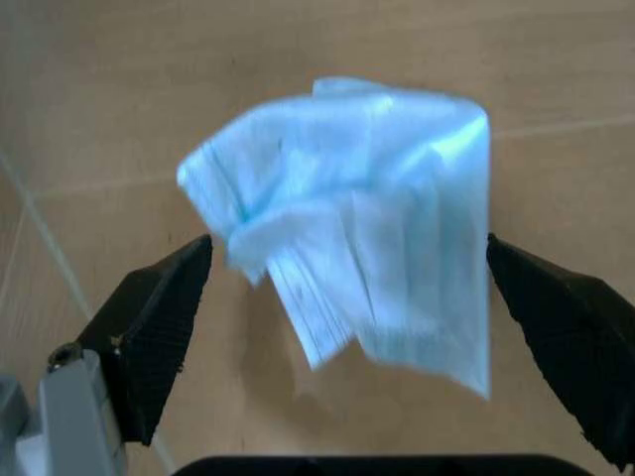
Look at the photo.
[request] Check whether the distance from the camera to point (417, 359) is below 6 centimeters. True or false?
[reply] false
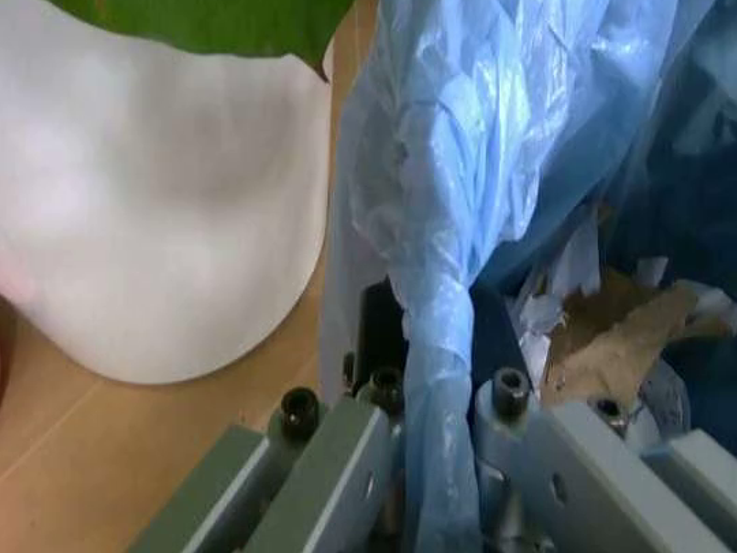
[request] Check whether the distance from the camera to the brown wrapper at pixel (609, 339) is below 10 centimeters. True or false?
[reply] false
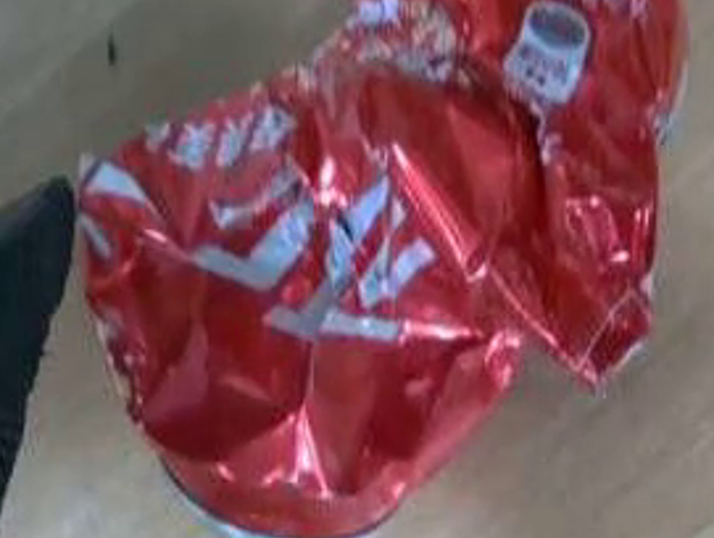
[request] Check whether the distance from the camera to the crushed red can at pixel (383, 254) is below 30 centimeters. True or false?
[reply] true
